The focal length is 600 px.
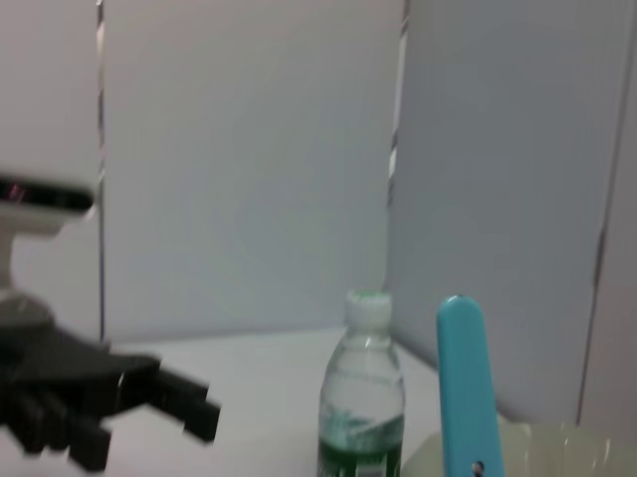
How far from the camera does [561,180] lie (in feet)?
1.903

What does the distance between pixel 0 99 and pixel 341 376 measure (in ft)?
1.807

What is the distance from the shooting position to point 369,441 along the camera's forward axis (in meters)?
0.389

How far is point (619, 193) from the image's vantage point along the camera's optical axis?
0.520 meters

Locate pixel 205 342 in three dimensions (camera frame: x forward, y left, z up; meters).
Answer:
(0.817, 0.162, -0.138)

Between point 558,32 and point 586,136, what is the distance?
0.357ft

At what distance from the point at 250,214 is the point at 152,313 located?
0.613ft

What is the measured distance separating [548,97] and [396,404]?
1.176 ft

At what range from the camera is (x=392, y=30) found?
84.7 cm

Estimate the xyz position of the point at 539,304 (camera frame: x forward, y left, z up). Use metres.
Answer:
(0.611, -0.216, -0.065)

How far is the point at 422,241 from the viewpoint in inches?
32.17

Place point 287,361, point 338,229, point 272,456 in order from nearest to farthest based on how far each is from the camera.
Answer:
point 272,456 < point 287,361 < point 338,229

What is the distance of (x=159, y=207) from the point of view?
0.788 m

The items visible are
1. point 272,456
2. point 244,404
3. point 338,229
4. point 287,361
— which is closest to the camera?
point 272,456

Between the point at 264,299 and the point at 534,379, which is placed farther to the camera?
the point at 264,299

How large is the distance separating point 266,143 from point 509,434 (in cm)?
49.5

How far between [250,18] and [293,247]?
31.3 cm

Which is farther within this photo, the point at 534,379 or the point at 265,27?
the point at 265,27

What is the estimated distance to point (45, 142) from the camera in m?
0.726

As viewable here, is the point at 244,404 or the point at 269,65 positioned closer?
the point at 244,404

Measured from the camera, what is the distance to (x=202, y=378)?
2.294 ft

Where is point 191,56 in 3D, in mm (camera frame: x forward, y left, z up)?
(763, 168, 232)

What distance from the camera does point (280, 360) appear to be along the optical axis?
765 millimetres
